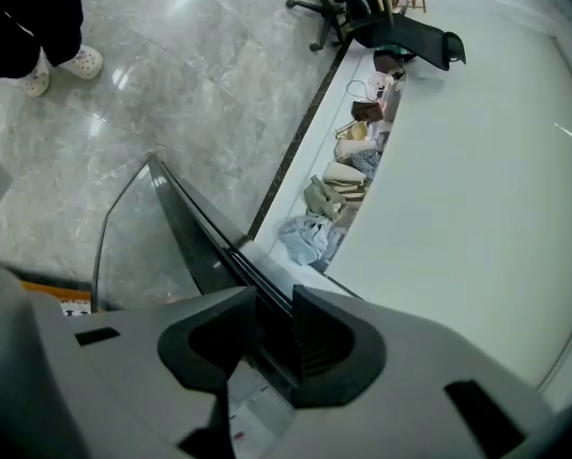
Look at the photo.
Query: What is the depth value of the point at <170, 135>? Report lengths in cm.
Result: It's roughly 57.2 centimeters from the lens.
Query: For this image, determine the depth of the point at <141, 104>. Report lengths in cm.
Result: I'd estimate 41.4 centimeters.
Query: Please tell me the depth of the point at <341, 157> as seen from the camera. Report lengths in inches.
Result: Somewhere near 35.6 inches.
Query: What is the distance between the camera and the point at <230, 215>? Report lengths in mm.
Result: 1051 millimeters, roughly.
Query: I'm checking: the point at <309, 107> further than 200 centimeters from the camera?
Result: No.
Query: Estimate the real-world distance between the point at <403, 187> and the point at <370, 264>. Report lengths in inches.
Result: 20.7 inches or so.
